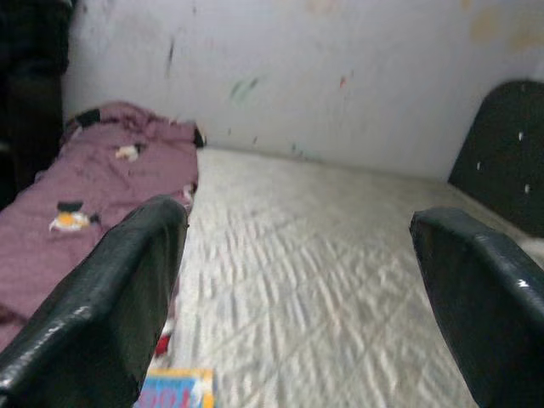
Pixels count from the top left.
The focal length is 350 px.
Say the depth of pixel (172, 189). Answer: Around 99.7 centimeters.
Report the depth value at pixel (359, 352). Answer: Looks like 62.8 centimeters.
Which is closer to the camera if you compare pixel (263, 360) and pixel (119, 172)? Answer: Pixel (263, 360) is closer.
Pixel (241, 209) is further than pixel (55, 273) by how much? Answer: Pixel (241, 209) sits 39.8 centimeters further back.
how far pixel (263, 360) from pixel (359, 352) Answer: Roughly 18.0 centimeters in a straight line.
